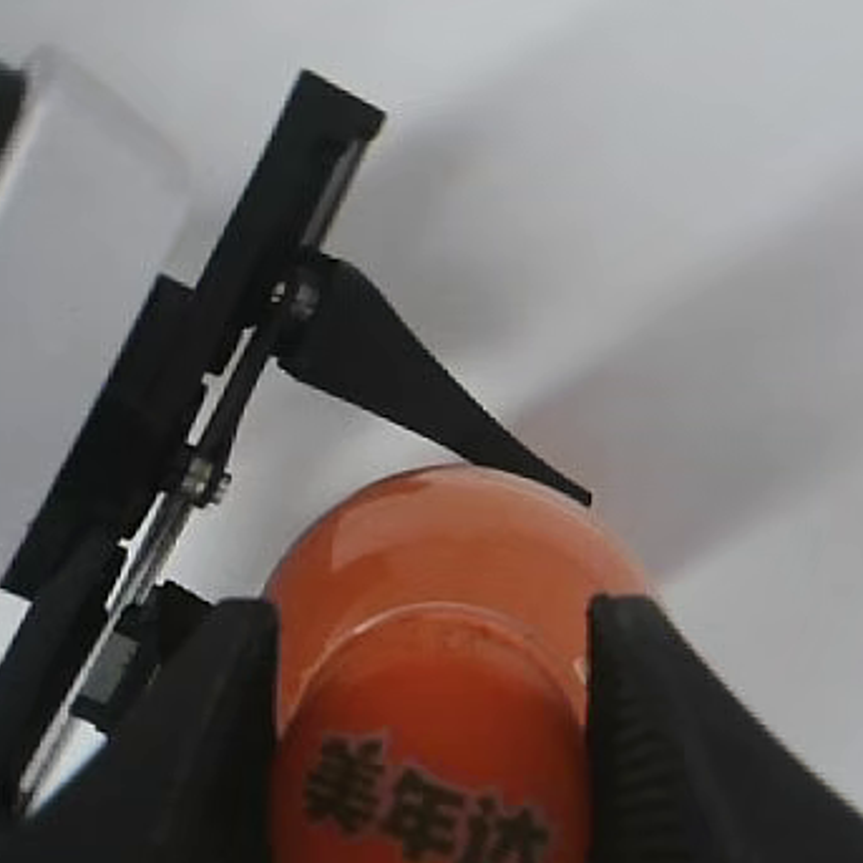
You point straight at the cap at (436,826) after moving 0.0 cm left and 0.4 cm down.
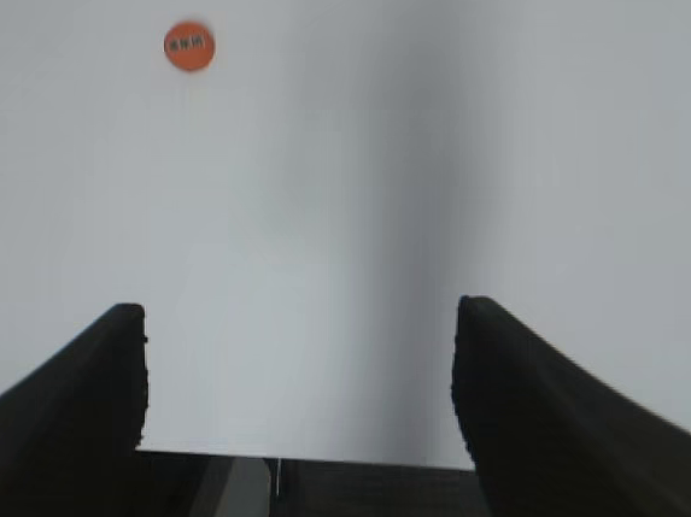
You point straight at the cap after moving 6.6 cm left and 1.8 cm up.
